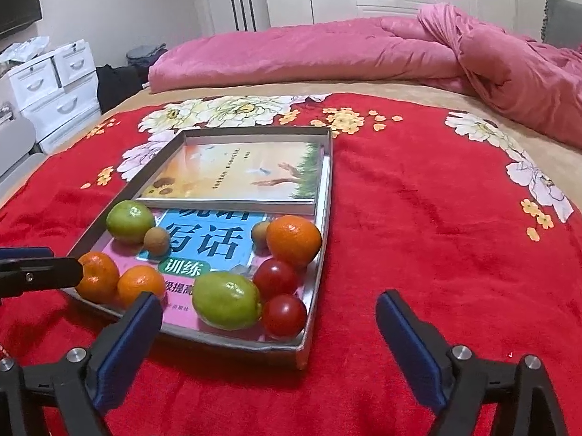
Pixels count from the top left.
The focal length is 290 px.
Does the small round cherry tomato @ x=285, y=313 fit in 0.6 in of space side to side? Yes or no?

No.

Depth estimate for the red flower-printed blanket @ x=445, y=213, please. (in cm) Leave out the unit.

24.2

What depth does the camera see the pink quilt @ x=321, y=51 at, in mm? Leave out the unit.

646

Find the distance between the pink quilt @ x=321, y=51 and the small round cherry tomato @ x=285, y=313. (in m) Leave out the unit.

0.692

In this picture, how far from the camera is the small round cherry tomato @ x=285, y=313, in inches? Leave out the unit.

6.6

